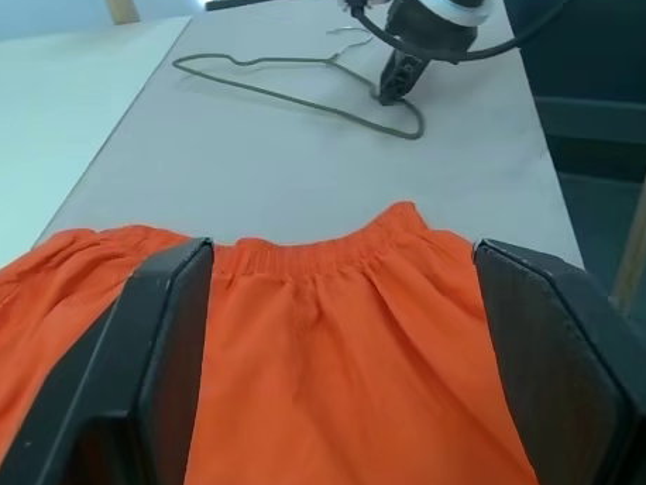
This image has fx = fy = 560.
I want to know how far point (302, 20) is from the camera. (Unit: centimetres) 63.1
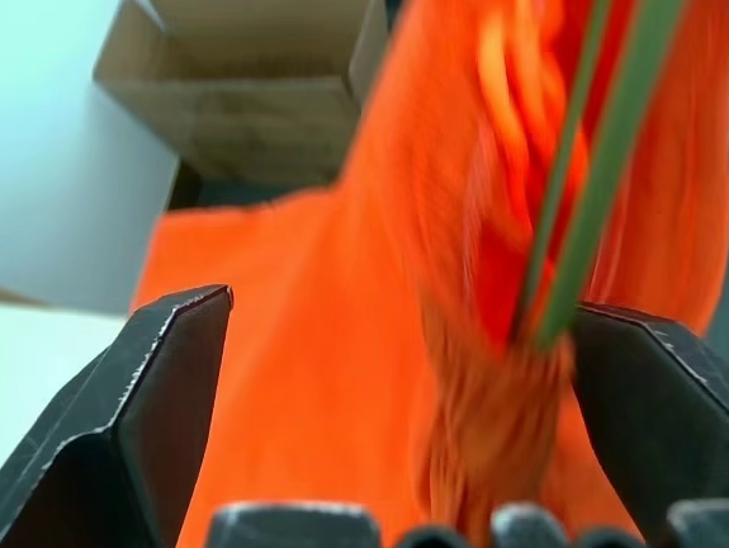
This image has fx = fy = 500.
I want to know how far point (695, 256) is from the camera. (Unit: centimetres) 10.1
